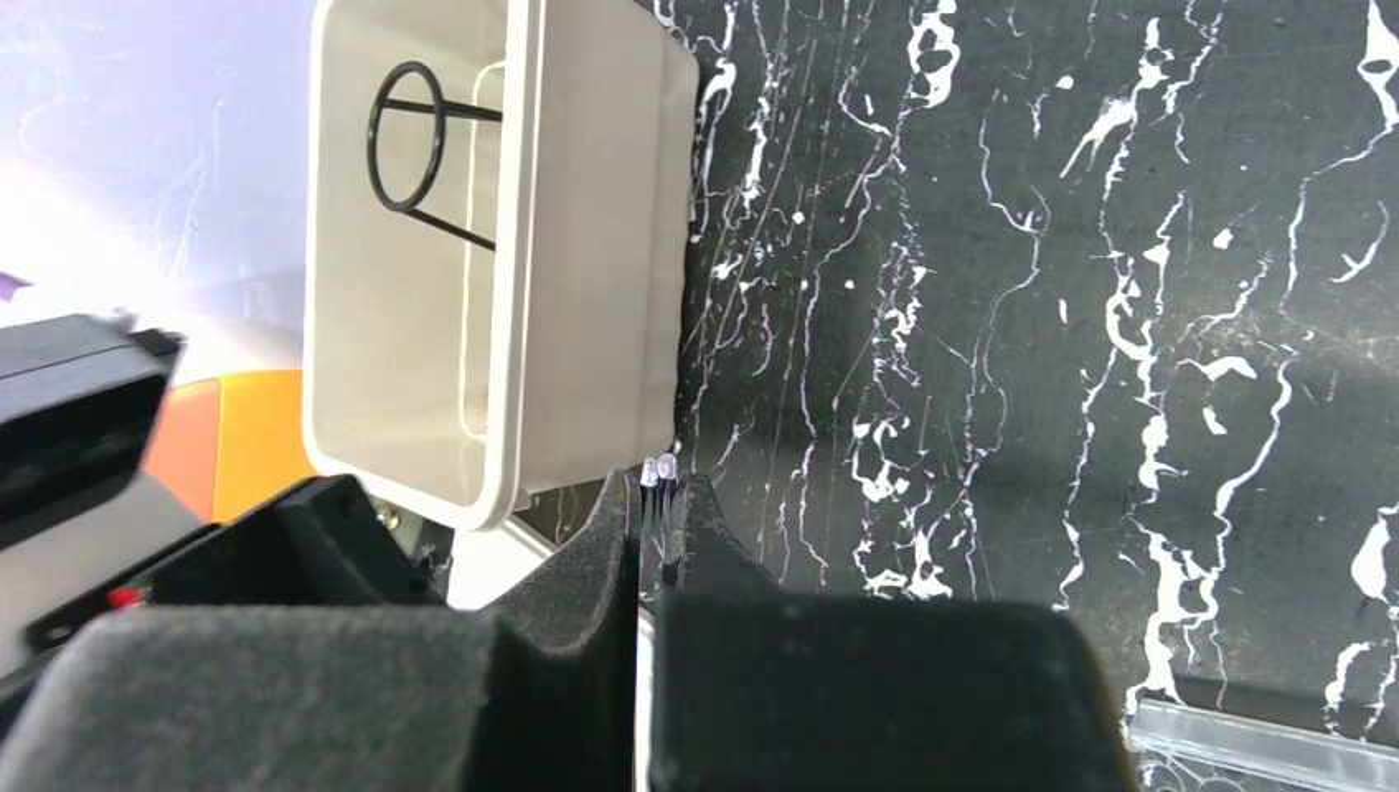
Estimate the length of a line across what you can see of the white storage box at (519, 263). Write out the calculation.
Actual span ≈ 23.0 cm
Endpoints: (308, 258), (682, 268)
Span in pixels = √((682 - 308)² + (268 - 258)²) = 374 px
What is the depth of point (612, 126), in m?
0.36
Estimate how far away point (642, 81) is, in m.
0.37
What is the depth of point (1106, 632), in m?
0.29
